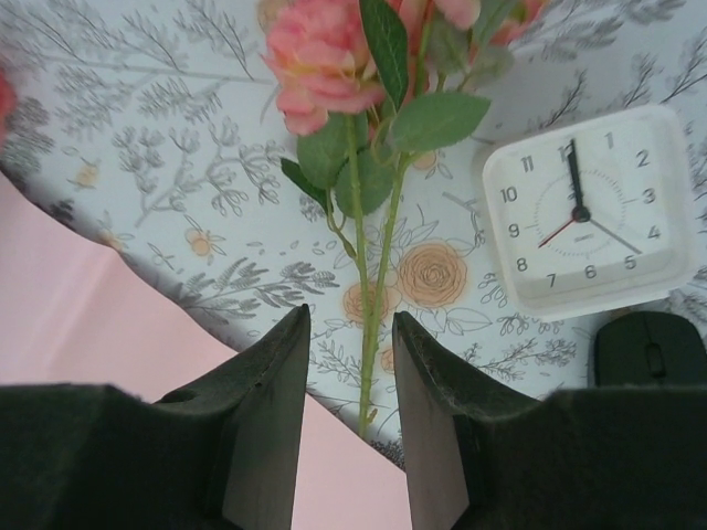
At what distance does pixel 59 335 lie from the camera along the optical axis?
0.282m

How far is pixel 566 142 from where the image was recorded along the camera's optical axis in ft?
0.629

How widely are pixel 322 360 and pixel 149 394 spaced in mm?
120

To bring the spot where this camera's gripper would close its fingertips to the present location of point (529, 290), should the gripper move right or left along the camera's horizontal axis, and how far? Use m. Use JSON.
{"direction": "right", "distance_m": 0.085}

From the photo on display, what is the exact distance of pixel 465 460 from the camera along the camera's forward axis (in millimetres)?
53

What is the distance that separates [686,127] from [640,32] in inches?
2.06

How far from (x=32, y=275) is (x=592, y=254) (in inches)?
12.73

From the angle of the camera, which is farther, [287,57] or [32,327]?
[32,327]

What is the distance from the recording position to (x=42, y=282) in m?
0.273

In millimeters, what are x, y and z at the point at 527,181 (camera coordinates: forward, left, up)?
(198, -79, 37)

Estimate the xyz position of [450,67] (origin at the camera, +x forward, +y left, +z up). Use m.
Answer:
(0.200, -0.044, 0.091)

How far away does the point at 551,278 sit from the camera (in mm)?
206

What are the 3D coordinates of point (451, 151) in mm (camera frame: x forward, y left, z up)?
(230, -51, 59)

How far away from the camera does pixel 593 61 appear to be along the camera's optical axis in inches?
8.36

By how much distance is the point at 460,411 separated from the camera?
63 mm

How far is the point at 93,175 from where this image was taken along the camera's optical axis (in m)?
0.254

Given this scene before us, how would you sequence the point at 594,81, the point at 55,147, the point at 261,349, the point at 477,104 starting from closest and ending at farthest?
1. the point at 261,349
2. the point at 477,104
3. the point at 594,81
4. the point at 55,147

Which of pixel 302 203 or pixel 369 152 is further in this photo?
pixel 302 203

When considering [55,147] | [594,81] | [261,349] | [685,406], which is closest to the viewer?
[685,406]

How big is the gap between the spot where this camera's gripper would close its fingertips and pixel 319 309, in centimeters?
11.3

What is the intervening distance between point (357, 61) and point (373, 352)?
0.521ft

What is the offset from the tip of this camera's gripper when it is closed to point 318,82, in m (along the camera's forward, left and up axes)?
(0.032, 0.014, 0.095)

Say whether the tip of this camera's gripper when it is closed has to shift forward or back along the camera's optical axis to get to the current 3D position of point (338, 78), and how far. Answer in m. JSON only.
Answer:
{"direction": "forward", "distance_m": 0.031}

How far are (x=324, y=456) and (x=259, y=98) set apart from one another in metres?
0.224

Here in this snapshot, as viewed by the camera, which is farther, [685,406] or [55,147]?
[55,147]

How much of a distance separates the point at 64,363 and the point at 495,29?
12.74 inches

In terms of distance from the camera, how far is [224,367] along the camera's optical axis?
0.304 feet
